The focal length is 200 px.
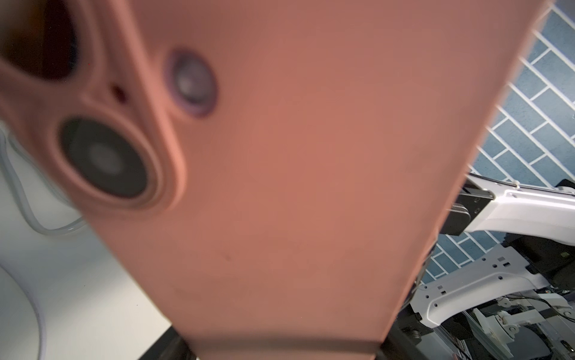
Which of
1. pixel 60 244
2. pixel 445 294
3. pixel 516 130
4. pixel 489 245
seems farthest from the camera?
pixel 489 245

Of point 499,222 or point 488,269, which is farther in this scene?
point 488,269

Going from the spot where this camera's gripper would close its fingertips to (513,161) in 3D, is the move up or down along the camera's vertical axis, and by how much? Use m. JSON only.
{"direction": "up", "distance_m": 0.128}

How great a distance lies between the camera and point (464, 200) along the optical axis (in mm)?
213

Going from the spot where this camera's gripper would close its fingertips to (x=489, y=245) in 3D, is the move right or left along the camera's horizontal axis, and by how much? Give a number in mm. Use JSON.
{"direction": "right", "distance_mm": 626}

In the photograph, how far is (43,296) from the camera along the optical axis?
0.219m

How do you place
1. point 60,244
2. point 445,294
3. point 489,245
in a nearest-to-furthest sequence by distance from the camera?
point 60,244
point 445,294
point 489,245

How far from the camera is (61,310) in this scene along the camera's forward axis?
8.71 inches

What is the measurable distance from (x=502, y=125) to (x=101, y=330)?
34.17 inches

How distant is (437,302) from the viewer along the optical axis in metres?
0.394

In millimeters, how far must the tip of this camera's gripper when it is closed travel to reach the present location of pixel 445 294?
450

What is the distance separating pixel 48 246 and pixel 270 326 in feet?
1.098

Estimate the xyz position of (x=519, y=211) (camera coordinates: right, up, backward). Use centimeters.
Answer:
(27.4, -1.9, -23.1)

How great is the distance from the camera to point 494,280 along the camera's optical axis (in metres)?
0.333

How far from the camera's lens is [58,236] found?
25.6 cm

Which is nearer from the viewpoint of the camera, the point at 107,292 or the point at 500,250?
the point at 107,292

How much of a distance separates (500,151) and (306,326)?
29.03 inches

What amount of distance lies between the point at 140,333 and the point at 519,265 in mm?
557

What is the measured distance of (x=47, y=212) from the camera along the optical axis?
26.3cm

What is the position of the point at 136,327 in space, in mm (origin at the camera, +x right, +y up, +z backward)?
(-181, -156, -250)

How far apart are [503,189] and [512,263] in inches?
6.90

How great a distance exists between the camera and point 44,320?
8.24 inches

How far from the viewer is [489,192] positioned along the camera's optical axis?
226 millimetres

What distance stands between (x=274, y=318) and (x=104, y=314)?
29.1 centimetres

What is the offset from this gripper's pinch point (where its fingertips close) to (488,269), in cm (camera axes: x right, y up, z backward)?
(35.4, -7.1, -24.7)

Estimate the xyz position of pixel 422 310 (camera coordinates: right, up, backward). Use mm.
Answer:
(287, -222, -406)
